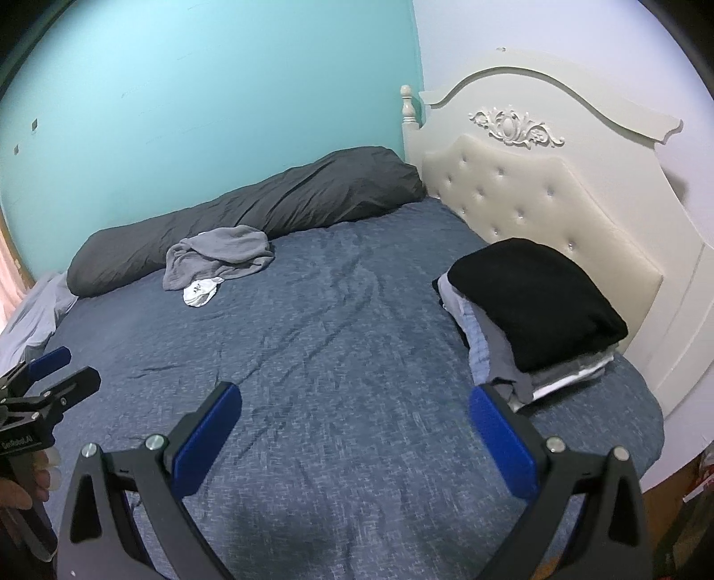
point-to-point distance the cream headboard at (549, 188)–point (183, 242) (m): 1.194
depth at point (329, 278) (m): 0.804
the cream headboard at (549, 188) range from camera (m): 0.500
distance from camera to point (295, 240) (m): 1.022
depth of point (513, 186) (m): 0.623
